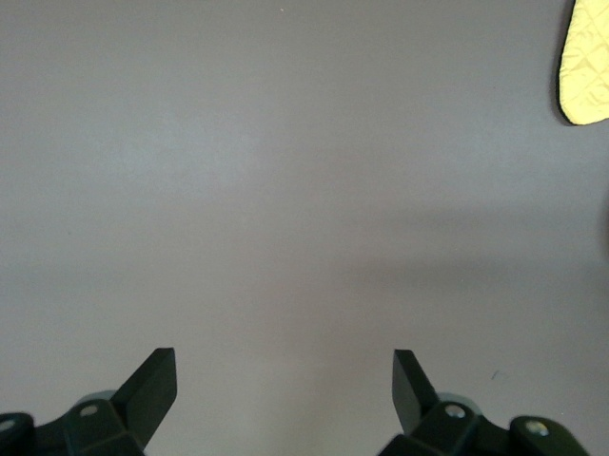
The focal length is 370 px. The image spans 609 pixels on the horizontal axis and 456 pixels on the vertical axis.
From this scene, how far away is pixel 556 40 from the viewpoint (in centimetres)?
54.9

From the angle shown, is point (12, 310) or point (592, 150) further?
point (12, 310)

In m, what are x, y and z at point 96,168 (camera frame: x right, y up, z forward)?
(-0.337, 0.102, 0.584)

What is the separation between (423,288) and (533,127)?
11.91 inches

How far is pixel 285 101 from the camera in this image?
0.566m

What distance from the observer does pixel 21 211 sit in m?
0.595

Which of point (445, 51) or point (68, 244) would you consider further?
point (68, 244)

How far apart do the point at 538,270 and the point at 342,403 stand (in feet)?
1.299

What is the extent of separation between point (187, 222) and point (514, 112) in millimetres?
540

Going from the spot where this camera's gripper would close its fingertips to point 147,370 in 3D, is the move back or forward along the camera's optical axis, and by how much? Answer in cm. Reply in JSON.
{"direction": "back", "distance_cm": 3.3}

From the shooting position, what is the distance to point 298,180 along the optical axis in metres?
0.581

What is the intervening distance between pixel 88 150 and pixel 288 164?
31.8 centimetres

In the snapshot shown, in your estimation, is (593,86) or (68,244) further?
(68,244)

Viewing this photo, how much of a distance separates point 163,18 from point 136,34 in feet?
0.157

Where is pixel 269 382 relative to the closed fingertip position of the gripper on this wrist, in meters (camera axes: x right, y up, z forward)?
(-0.054, -0.196, 0.467)

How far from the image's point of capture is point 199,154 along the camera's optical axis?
57.9 centimetres

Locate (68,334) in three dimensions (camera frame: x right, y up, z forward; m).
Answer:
(-0.407, -0.176, 0.624)

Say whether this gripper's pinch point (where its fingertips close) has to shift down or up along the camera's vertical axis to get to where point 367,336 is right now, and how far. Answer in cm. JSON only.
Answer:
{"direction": "down", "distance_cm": 11.3}

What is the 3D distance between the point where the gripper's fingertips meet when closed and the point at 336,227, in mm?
436

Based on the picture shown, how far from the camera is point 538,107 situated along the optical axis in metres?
0.563

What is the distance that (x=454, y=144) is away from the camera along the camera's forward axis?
57.1 cm

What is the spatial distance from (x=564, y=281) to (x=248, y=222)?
1.725 ft

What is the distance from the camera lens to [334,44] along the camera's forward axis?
0.553m

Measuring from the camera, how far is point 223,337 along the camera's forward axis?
2.037 ft

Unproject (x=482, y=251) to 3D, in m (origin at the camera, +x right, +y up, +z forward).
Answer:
(0.284, -0.031, 0.595)
